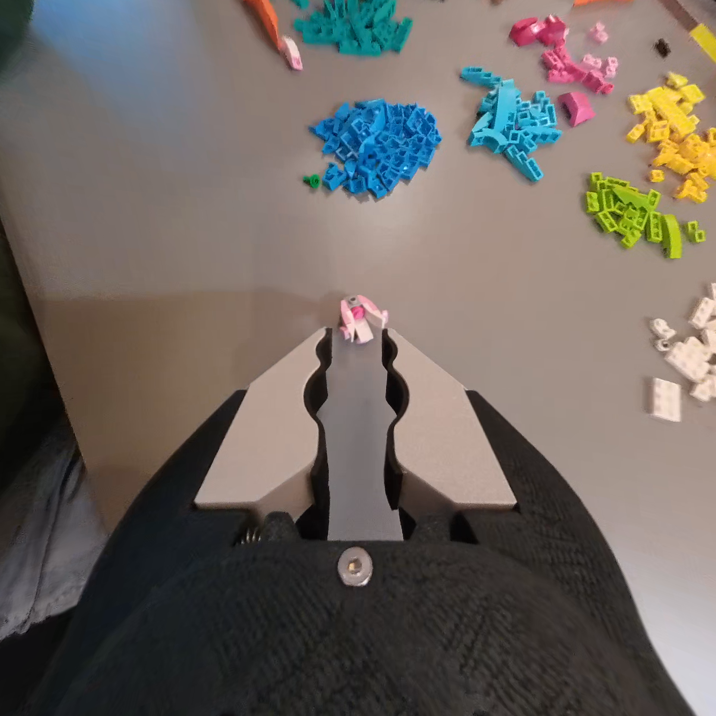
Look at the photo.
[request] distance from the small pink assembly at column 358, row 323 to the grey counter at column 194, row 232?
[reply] 11.9 cm
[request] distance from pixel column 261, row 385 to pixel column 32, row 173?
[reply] 22.6 cm
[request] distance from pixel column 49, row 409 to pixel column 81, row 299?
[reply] 9.5 cm
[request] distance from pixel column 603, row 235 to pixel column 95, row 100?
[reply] 36.5 cm
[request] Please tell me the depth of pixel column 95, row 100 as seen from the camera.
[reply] 20.2 cm
